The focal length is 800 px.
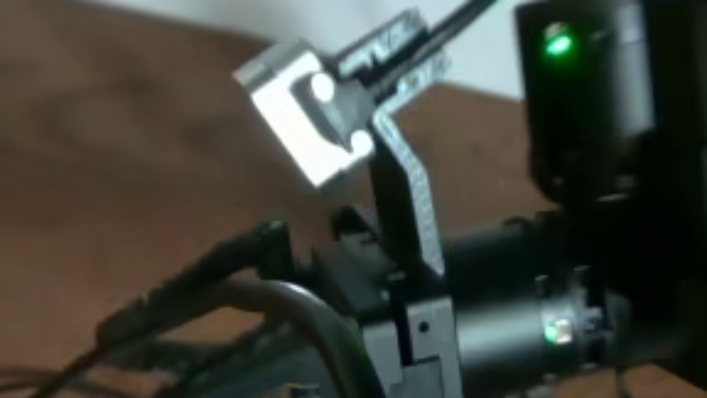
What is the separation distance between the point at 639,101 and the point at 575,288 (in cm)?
6.0

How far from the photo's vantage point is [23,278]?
47.5 cm

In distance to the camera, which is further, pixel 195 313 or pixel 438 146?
pixel 438 146

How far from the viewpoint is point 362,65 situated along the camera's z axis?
222 millimetres

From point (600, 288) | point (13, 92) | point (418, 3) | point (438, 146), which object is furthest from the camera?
point (438, 146)

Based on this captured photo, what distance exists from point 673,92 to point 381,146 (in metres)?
0.090

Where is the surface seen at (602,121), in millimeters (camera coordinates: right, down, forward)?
(77, -24, 243)

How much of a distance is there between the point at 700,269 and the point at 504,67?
0.592 metres

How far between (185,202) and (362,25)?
0.231 metres

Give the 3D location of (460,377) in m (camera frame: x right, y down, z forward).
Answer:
(0.029, 0.048, 0.217)

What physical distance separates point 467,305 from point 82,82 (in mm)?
403

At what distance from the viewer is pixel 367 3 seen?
0.656m

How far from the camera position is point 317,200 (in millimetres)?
635

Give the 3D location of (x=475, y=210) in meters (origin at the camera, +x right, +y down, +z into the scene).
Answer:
(0.114, 0.010, 0.741)

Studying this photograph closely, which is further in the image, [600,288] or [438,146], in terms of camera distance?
[438,146]

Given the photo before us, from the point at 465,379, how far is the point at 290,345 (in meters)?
0.063

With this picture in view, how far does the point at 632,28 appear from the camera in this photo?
0.236 m

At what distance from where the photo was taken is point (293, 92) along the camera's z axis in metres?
0.218

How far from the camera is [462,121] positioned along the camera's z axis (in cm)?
78.9

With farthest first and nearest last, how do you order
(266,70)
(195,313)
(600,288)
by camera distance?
1. (195,313)
2. (600,288)
3. (266,70)

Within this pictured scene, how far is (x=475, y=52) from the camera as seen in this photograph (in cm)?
75.6

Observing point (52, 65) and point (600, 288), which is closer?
point (600, 288)

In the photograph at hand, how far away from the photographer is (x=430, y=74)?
0.234 m
